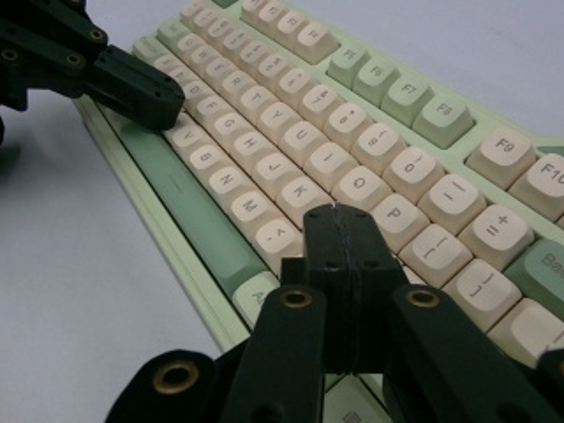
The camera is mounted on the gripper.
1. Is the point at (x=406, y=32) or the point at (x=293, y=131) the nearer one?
The point at (x=293, y=131)
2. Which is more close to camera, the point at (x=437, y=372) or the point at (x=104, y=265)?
The point at (x=437, y=372)
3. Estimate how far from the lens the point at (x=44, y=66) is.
~16.5 centimeters
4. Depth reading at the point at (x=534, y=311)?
~10.7 centimeters
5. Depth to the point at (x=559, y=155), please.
~12.5 centimeters
